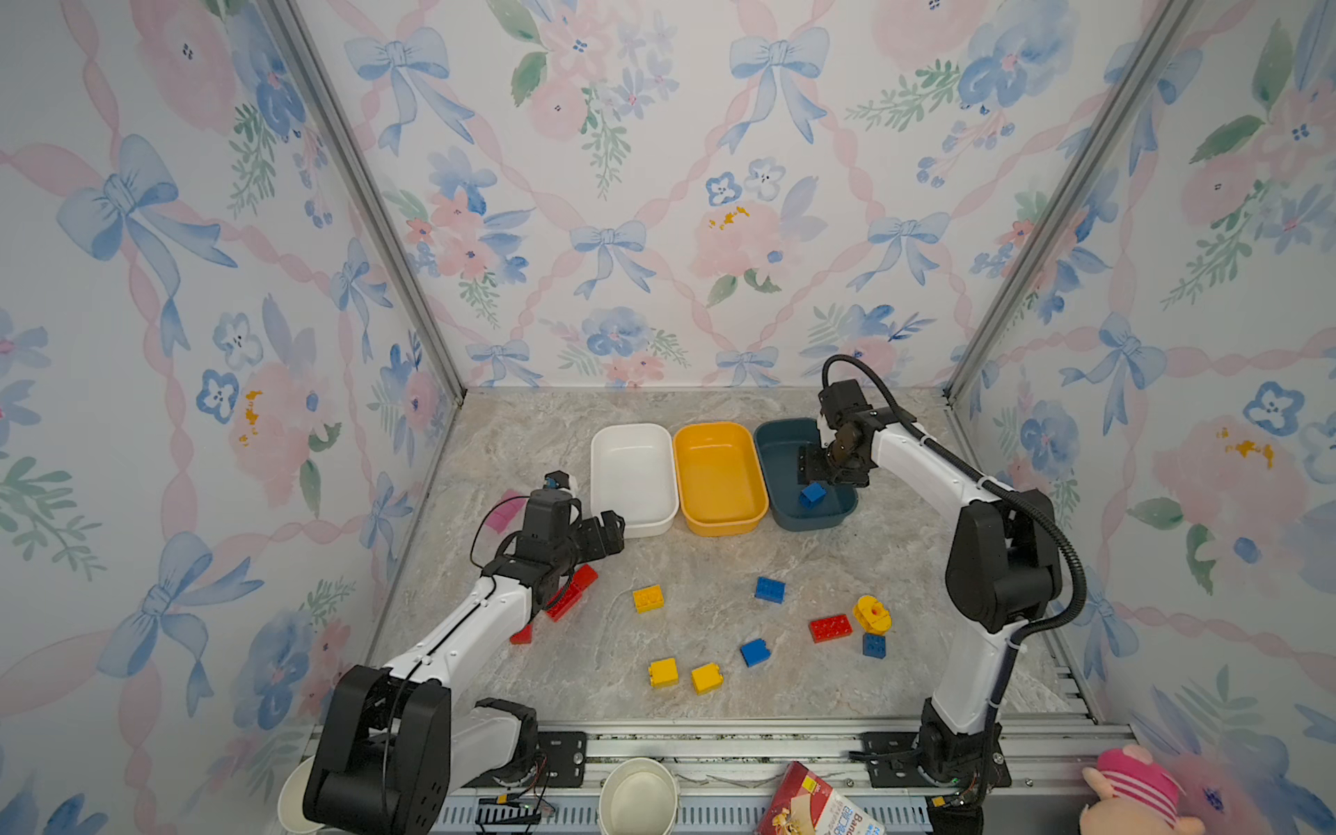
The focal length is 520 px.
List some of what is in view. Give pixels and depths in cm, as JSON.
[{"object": "yellow plastic container", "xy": [719, 472], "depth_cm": 107.0}, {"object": "yellow duck lego", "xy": [869, 611], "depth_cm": 87.2}, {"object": "white paper bowl", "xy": [639, 795], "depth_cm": 72.7}, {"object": "pink plush toy", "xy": [1129, 791], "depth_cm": 67.9}, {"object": "red snack box", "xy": [804, 802], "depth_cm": 69.1}, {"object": "small blue lego brick", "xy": [875, 645], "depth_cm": 84.6}]
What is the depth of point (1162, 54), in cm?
72.4
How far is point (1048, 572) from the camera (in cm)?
53.2
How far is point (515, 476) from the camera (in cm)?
107.9
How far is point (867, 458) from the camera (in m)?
0.710
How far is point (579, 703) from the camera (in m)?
0.810
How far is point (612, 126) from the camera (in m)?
0.837
